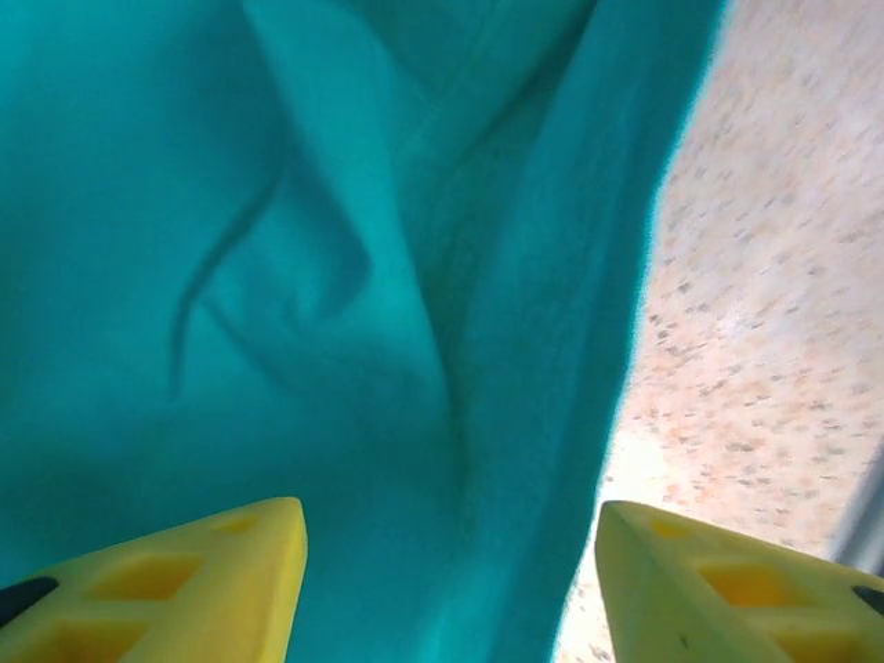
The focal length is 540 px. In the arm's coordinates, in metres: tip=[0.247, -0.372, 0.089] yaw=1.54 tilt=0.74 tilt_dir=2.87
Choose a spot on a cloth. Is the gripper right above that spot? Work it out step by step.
Cloth: pixel (323, 242)
Where the gripper would land: (400, 500)
Offset right in the picture: about -0.026 m
Offset up in the picture: about 0.079 m
Picture right, in the arm's axes = (cos(yaw), sin(yaw)) = (cos(1.54), sin(1.54)) = (0.031, 1.000)
Picture up, in the arm's axes = (-sin(yaw), cos(yaw)) = (-1.000, 0.031)
Move = offset right * picture right + offset up * picture up = -0.026 * (0.031, 1.000) + 0.079 * (-1.000, 0.031) = (-0.080, -0.024) m
Goal = tip + move = (0.247, -0.372) + (-0.080, -0.024) = (0.167, -0.396) m
Length of the move = sqrt((-0.080)^2 + (-0.024)^2) = 0.084 m
Lined up (within 0.02 m)? 0.084 >= 0.02, so no
